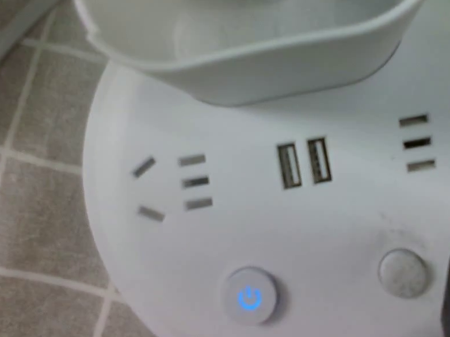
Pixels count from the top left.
Prompt: Taking depth into account, what's the distance between the power button located at [251, 298] and the plain grey button located at [403, 274]? Answer in a sentence.
Response: They're about 1.7 in apart.

Prompt: How wide is the plain grey button located at [403, 274] from the gripper's point of view? Answer in a sentence.
Response: I'd estimate 0.6 in.

